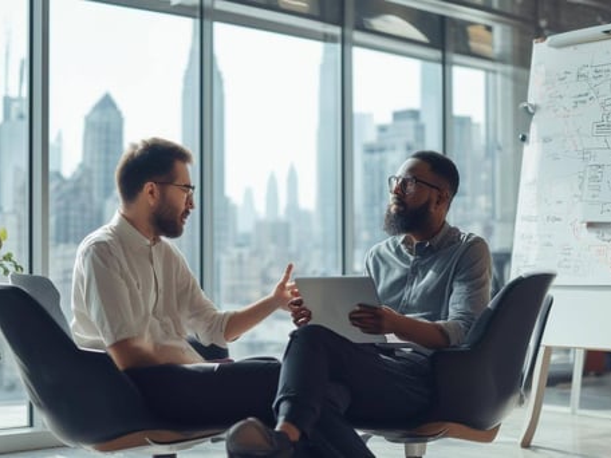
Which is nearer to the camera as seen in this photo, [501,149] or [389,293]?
[389,293]

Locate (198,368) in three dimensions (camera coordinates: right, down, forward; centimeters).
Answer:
(-27, 35, 244)

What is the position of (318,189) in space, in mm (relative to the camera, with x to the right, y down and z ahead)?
(72, -222, 5461)

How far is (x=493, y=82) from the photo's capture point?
637 centimetres

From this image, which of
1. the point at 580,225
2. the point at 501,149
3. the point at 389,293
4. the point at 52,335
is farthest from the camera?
the point at 501,149

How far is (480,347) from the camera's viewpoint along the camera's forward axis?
2468 millimetres

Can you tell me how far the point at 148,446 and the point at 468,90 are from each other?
173 inches

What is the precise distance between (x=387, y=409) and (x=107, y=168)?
2.48 m

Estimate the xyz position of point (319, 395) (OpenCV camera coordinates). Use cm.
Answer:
(3, 40, 235)

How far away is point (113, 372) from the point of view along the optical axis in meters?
2.26

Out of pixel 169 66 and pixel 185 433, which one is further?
pixel 169 66

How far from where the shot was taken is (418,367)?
260 centimetres

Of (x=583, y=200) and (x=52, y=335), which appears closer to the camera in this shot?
(x=52, y=335)

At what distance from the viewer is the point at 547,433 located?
180 inches

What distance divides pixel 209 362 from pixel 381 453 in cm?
164

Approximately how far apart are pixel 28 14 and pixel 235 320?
7.16 ft

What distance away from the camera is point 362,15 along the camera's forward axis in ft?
18.3

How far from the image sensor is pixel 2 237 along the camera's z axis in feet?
11.9

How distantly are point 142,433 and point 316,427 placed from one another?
42 centimetres

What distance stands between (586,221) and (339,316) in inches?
75.3

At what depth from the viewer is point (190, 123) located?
479 centimetres

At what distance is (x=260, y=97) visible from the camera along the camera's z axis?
5159 millimetres

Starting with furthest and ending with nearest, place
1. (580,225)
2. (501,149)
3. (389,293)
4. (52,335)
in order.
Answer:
1. (501,149)
2. (580,225)
3. (389,293)
4. (52,335)
